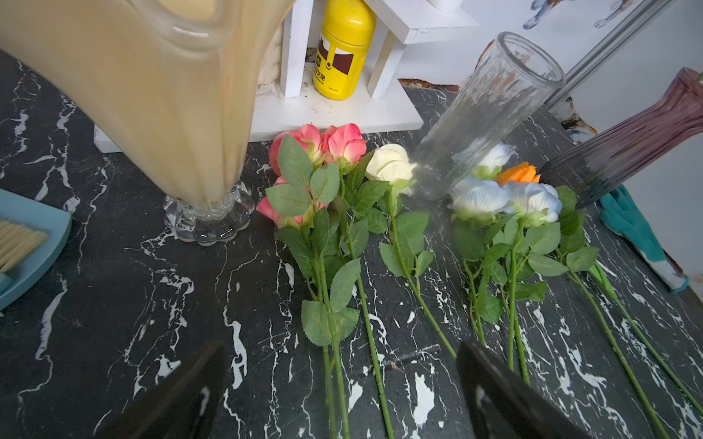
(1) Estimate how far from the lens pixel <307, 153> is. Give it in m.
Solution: 0.299 metres
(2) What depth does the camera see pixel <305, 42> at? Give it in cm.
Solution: 32.4 centimetres
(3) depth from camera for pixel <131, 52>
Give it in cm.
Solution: 9.2 centimetres
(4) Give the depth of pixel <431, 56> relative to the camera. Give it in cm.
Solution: 50.9 centimetres
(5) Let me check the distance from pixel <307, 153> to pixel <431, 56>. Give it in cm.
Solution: 39.0 centimetres
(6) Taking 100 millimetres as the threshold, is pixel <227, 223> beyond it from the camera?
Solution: yep
